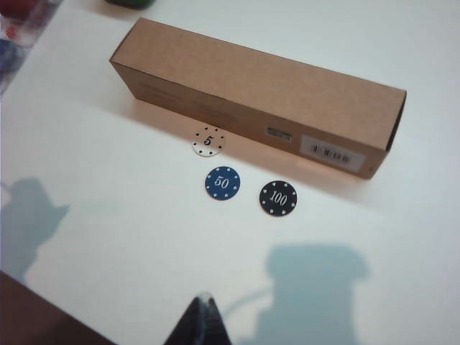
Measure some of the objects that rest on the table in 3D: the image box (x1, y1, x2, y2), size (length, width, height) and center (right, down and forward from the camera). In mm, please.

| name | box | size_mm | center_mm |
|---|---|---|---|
| brown cardboard box | [110, 19, 406, 178] | [284, 71, 67] | [19, -79, 345] |

